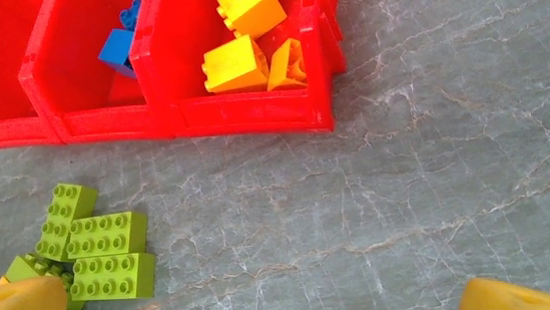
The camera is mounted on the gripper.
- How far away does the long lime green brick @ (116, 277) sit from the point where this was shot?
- 28.6 cm
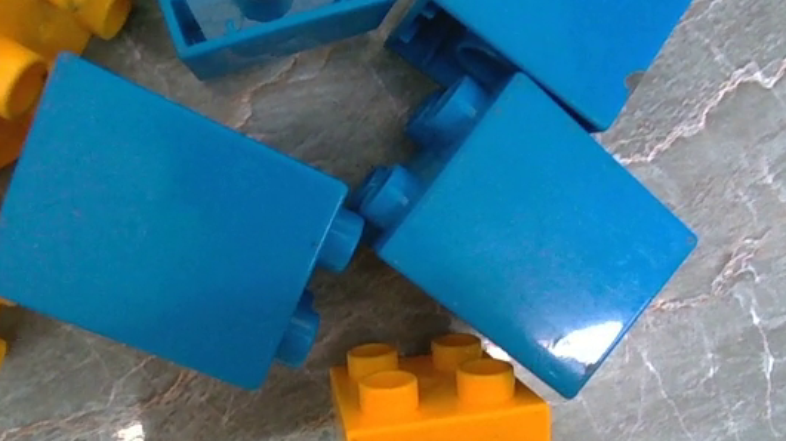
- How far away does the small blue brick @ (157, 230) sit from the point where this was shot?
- 7.4 cm
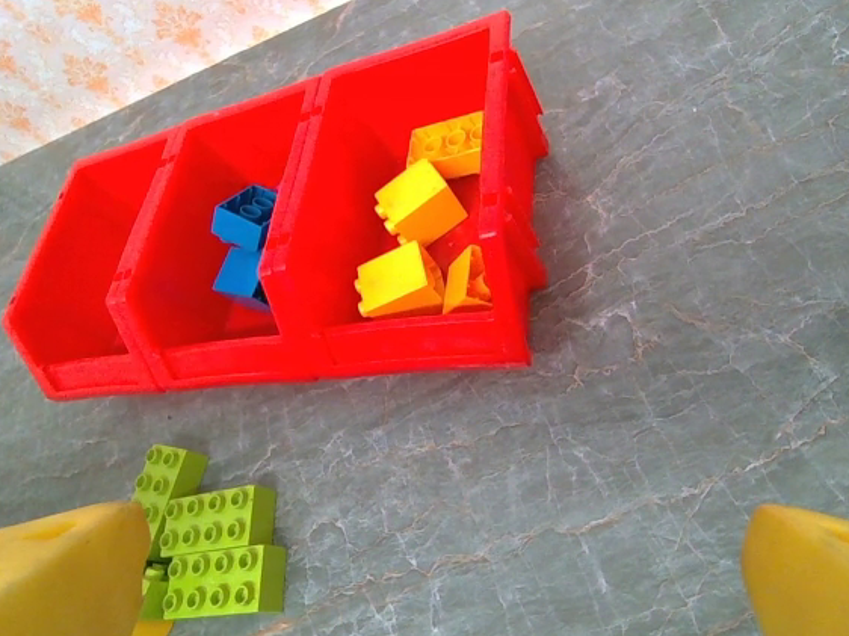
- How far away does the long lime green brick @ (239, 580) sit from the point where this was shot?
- 29.7 cm
